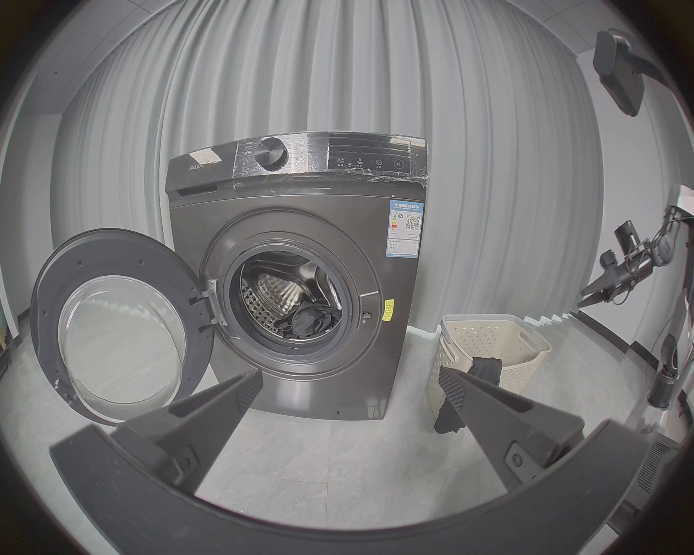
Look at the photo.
* **farther from viewpoint the spot at (x=257, y=314) vs the spot at (x=332, y=258):** the spot at (x=257, y=314)
* **the spot at (x=414, y=166) range from camera:** 30.5 centimetres
* **camera proximity the spot at (x=435, y=348) vs the spot at (x=392, y=429):** the spot at (x=392, y=429)
* **viewer distance to the spot at (x=493, y=212):** 84.5 centimetres
